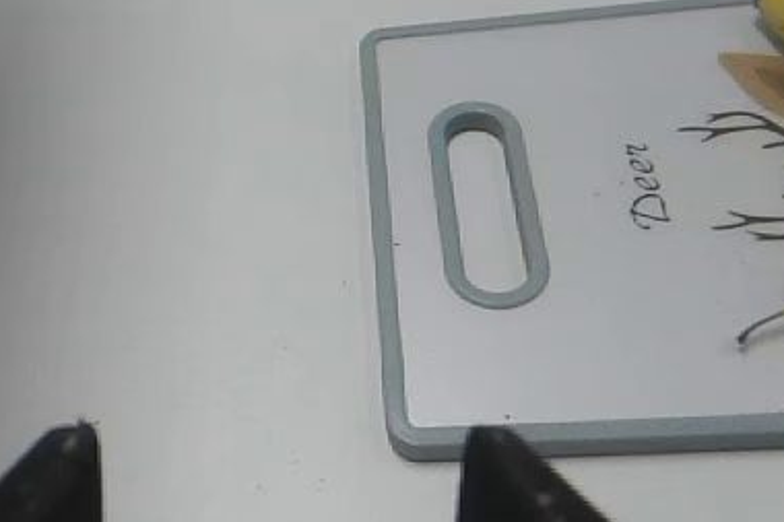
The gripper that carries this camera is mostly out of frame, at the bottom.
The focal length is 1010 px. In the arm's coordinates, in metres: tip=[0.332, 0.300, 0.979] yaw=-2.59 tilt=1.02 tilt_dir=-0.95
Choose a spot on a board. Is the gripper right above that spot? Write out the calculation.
Board: pixel (586, 388)
Where the gripper would land: below the picture
Gap right in the picture ≈ 0.092 m
Gap up in the picture ≈ 0.127 m
Picture right, in the arm's axes = (cos(yaw), sin(yaw)) = (cos(-2.59), sin(-2.59)) = (-0.852, -0.524)
Picture up, in the arm's axes = (-sin(yaw), cos(yaw)) = (0.524, -0.852)
Move = gap right × picture right + gap up × picture up = 0.092 × (-0.852, -0.524) + 0.127 × (0.524, -0.852) = (-0.012, -0.156) m
New position = tip + move = (0.332, 0.300) + (-0.012, -0.156) = (0.320, 0.144) m
Length of the move = √((-0.012)² + (-0.156)²) = 0.156 m
Lined up (within 0.02 m)? 0.156 ≥ 0.02, so no
